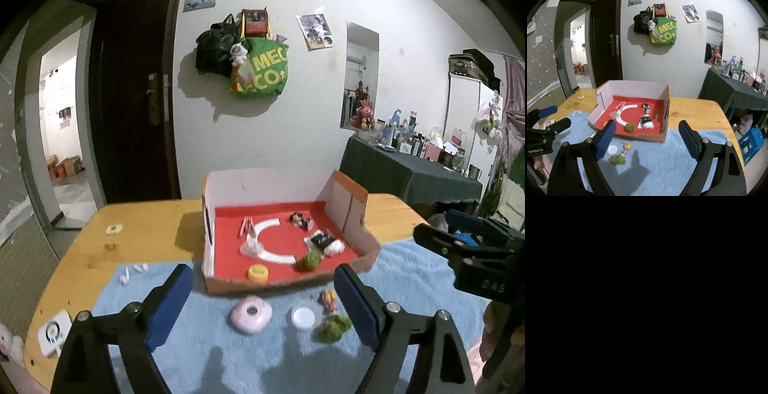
1. The white disc at (612, 149) — depth? Answer in inches. No need to be exact. Number only.
9
2. Work out how far the spot at (627, 60) is from the camera's viewpoint. Answer in inches. No need to be exact. Number only.
49
3. Let me know the depth of the wooden table at (700, 111). Answer in inches. No need to be exact. Number only.
15
4. please estimate depth for the spot at (662, 69)
Answer in inches. No need to be exact. Number only.
48
5. What's the camera depth reading for the small blonde doll at (626, 148)? Answer in inches. No need to be exact. Number only.
9
